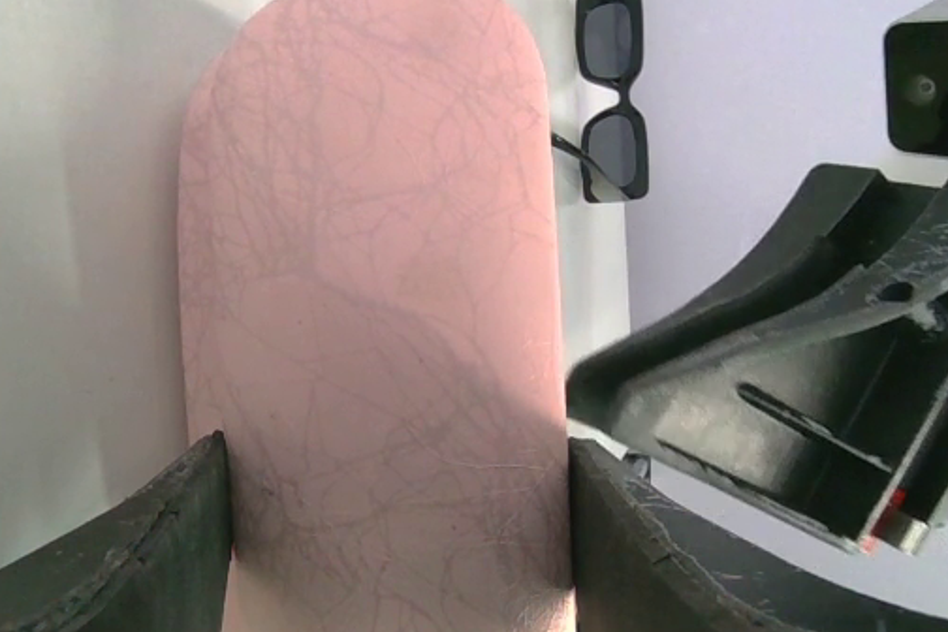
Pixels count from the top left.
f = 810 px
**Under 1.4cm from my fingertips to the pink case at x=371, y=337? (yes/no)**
No

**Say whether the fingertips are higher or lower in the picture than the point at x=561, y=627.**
Higher

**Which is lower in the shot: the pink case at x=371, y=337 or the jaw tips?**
The jaw tips

